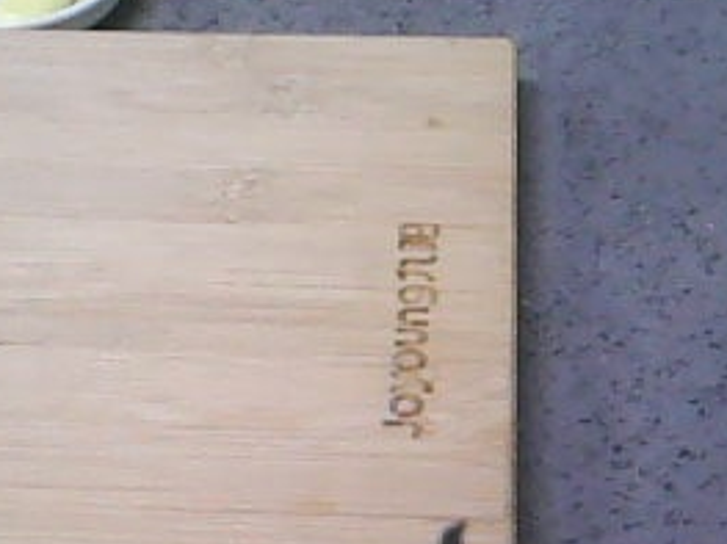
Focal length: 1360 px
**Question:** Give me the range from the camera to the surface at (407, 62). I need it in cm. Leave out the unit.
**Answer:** 39.4

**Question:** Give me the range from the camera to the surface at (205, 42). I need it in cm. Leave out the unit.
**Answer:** 40.4

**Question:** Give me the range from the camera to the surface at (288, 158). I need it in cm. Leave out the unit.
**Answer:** 36.3

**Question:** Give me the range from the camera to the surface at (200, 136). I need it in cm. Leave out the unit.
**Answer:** 37.1

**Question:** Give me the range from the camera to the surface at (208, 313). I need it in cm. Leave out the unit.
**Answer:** 32.1

